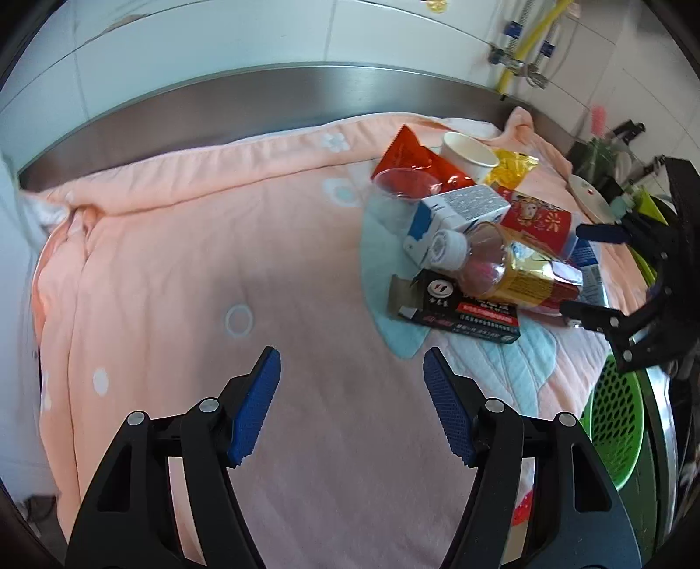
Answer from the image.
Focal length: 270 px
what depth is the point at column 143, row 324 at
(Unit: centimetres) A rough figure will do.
18 centimetres

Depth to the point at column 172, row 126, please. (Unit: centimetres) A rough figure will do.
23 centimetres

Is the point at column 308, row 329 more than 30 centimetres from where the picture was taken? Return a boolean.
false

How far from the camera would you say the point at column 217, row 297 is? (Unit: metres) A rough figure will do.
0.21 metres

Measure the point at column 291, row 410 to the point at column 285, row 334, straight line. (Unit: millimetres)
59 millimetres

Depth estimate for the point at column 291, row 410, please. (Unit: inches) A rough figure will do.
7 inches

